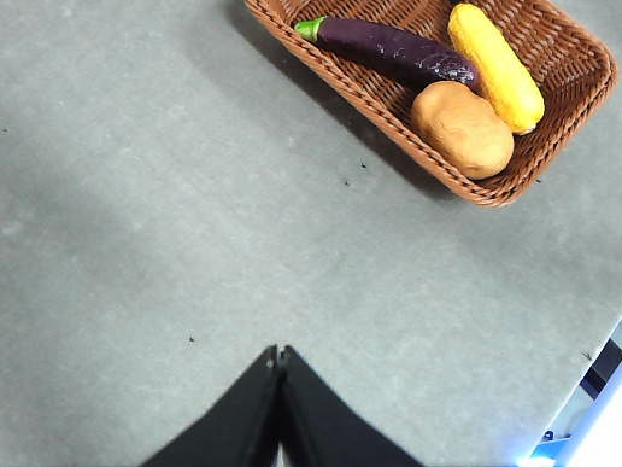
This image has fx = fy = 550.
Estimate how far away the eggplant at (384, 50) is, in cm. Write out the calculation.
Physical size ≈ 16.7 cm
Endpoints: (301, 21), (477, 83)
Apparent size = √((477 − 301)² + (83 − 21)²) = 187 px
Depth = focal length × physical size ÷ apparent size = 550 × 16.7 ÷ 187 = 49.1 cm
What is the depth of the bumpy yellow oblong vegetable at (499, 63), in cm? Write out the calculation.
Physical size ≈ 3.7 cm
Endpoints: (480, 77), (515, 53)
Apparent size = √((515 − 480)² + (77 − 53)²) = 42 px
Depth = focal length × physical size ÷ apparent size = 550 × 3.7 ÷ 42 = 48.5 cm
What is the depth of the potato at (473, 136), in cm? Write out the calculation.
Physical size ≈ 9.0 cm
Endpoints: (422, 92), (506, 164)
Apparent size = √((506 − 422)² + (164 − 92)²) = 111 px
Depth = focal length × physical size ÷ apparent size = 550 × 9.0 ÷ 111 = 44.6 cm
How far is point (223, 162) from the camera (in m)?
0.48
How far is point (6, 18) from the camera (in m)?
0.51
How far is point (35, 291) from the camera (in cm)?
43.1
